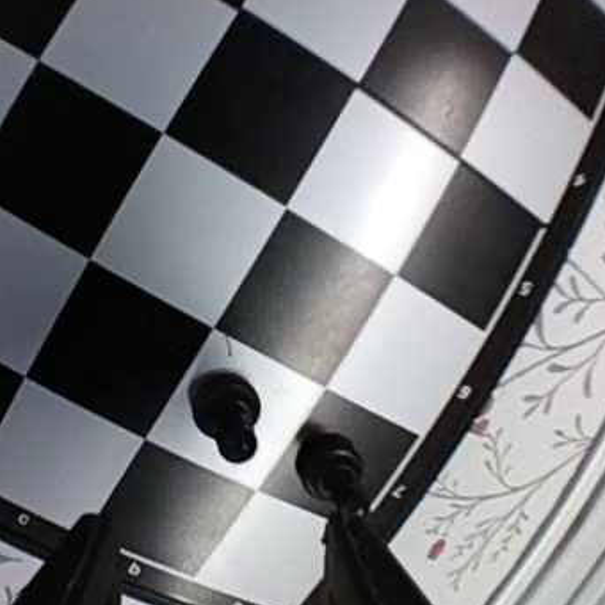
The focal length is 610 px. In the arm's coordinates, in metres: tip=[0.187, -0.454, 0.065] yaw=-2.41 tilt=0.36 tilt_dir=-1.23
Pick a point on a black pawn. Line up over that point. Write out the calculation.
Black pawn: at (223, 401)
Spot straight below the gripper: (197, 434)
Error right in the picture ≈ 0.006 m
Error up in the picture ≈ 0.010 m
Picture right, in the arm's axes = (cos(yaw), sin(yaw)) = (cos(-2.41), sin(-2.41)) = (-0.744, -0.668)
Picture up, in the arm's axes = (-sin(yaw), cos(yaw)) = (0.668, -0.744)
Move = error right × picture right + error up × picture up = 0.006 × (-0.744, -0.668) + 0.010 × (0.668, -0.744) = (0.002, -0.011) m
Goal = tip + move = (0.187, -0.454) + (0.002, -0.011) = (0.189, -0.465) m
Length of the move = √(0.002² + (-0.011)²) = 0.011 m
Lined up to begin with (within 0.02 m)? 0.011 < 0.02, so yes
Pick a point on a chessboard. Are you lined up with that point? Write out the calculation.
Chessboard: at (61, 116)
Spot straight below the gripper: (197, 434)
Error right in the picture ≈ -0.027 m
Error up in the picture ≈ 0.073 m
Picture right, in the arm's axes = (cos(yaw), sin(yaw)) = (cos(-2.41), sin(-2.41)) = (-0.744, -0.668)
Picture up, in the arm's axes = (-sin(yaw), cos(yaw)) = (0.668, -0.744)
Move = error right × picture right + error up × picture up = -0.027 × (-0.744, -0.668) + 0.073 × (0.668, -0.744) = (0.069, -0.036) m
Goal = tip + move = (0.187, -0.454) + (0.069, -0.036) = (0.256, -0.490) m
Length of the move = √(0.069² + (-0.036)²) = 0.078 m
Lined up (within 0.02 m)? 0.078 ≥ 0.02, so no
